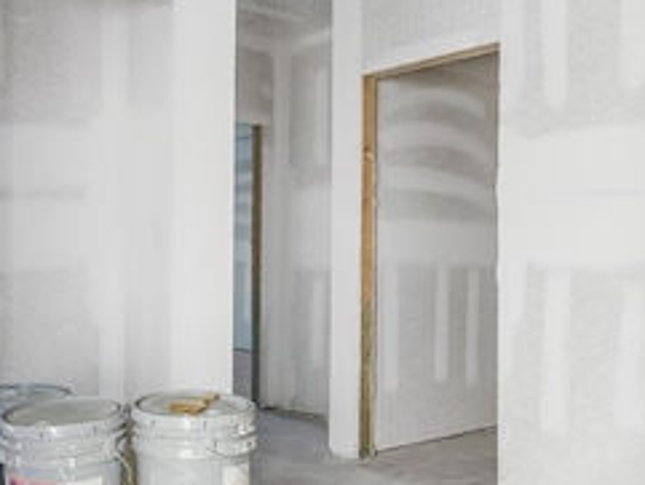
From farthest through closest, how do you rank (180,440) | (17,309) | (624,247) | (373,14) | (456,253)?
(456,253) > (373,14) > (624,247) > (17,309) > (180,440)

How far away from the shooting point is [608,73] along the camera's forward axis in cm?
354

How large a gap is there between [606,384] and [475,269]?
202cm

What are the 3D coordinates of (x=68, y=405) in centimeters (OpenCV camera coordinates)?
(-67, 43, 197)

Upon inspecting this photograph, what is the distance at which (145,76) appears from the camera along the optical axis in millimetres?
3027

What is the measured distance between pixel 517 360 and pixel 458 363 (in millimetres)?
1517

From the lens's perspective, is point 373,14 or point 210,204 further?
point 373,14

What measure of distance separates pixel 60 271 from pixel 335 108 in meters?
2.17

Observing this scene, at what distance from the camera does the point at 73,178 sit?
3.01 m

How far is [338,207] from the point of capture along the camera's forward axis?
4660 millimetres

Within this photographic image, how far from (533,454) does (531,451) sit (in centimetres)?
2

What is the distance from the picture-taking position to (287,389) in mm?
5926

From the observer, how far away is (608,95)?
3536 mm

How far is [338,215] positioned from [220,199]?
1773 mm

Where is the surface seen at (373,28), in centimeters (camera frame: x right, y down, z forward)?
(23, -112, 445)

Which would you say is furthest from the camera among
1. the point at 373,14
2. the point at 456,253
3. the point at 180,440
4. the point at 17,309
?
the point at 456,253

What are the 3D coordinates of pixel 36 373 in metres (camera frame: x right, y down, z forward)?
(-1.11, 0.51, 2.87)

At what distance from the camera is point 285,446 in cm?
480

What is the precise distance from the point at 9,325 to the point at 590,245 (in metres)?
2.41

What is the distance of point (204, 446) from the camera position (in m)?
1.81

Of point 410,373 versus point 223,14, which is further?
point 410,373

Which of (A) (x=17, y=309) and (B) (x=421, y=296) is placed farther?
(B) (x=421, y=296)

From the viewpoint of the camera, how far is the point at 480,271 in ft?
18.0
